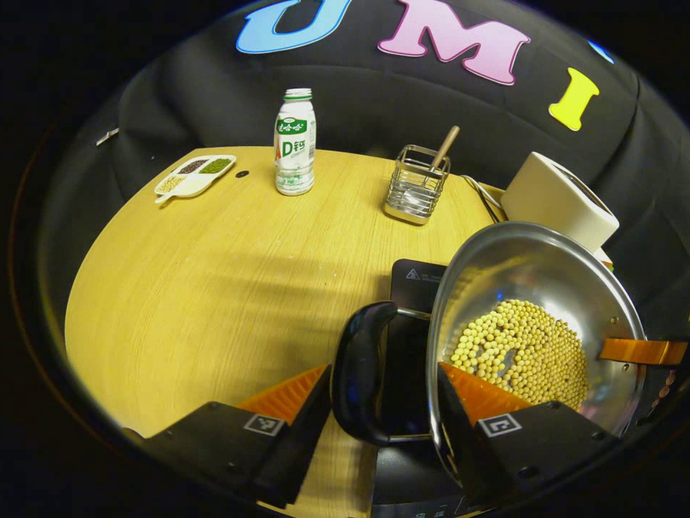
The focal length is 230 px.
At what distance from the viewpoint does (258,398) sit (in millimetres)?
90

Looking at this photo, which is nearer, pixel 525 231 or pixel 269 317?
pixel 525 231

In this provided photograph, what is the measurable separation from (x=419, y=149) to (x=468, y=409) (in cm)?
38.9

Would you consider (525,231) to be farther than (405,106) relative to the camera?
No

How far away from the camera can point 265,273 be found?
0.860 feet

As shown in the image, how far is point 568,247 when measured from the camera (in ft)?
0.515

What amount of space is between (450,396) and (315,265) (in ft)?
0.713

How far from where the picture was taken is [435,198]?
304mm

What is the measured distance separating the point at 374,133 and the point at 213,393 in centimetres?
64.8

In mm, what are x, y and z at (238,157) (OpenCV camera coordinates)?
(-273, -277, 472)

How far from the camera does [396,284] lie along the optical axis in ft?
0.645

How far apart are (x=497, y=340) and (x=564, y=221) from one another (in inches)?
9.04

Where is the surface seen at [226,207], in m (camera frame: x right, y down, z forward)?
(-0.202, -0.096, 0.340)

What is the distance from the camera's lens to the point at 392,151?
1.781ft

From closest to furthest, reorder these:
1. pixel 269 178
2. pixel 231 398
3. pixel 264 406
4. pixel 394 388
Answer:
pixel 264 406, pixel 394 388, pixel 231 398, pixel 269 178

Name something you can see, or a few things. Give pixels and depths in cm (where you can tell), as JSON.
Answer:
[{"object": "round stainless-steel pot", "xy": [533, 266], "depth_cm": 18.1}, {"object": "wire utensil holder", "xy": [417, 185]}, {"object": "light wooden tabletop", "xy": [210, 288], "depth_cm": 24.0}, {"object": "small divided white dish", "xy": [194, 175]}, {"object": "flat black induction cooktop", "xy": [415, 277], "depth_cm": 20.1}, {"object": "white plastic bottle", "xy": [295, 144], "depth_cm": 28.9}]

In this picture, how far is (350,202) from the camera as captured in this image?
0.365m

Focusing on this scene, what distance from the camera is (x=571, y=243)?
0.508 ft
